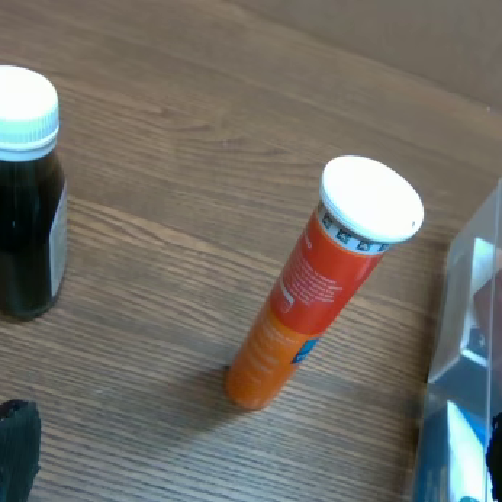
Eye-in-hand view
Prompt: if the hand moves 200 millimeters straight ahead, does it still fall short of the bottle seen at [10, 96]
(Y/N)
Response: N

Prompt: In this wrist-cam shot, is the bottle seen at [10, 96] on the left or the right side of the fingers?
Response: Looks like left.

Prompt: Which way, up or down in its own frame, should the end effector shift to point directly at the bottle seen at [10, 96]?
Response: Shift up.

